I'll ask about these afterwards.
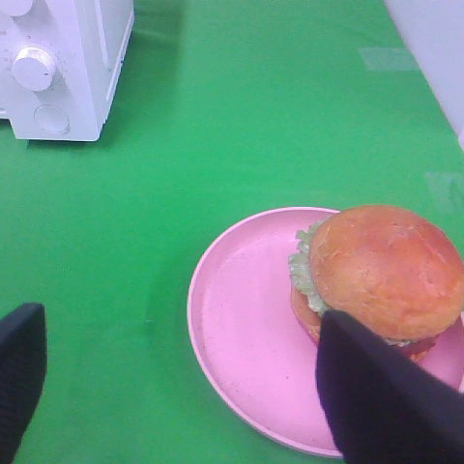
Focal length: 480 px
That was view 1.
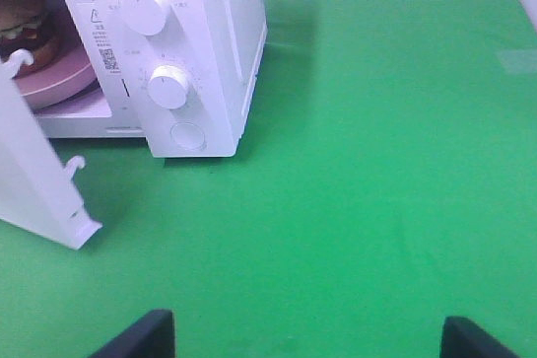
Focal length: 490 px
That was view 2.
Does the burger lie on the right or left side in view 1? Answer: right
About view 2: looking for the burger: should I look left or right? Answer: left
